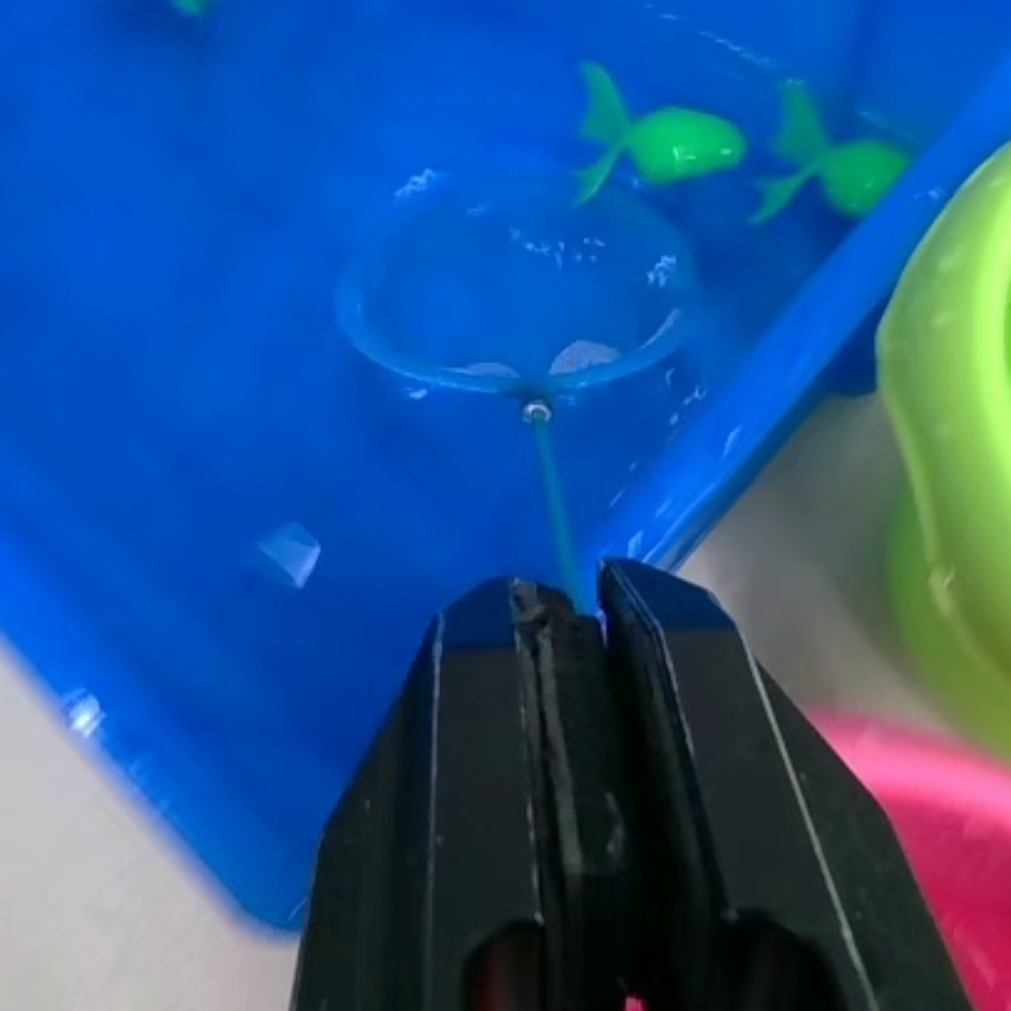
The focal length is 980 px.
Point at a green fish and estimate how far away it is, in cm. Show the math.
Pixel: (674, 142)
Edge pixels: (582, 133), (743, 140)
Size in the image = sqrt((743 - 582)^2 + (140 - 133)^2) = 161 px
True size ≈ 3.6 cm
Distance = focal length * true size / size in the image = 980 * 3.6 / 161 = 21.9 cm
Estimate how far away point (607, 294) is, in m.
0.205
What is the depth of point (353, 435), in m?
0.203
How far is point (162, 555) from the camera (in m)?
0.202
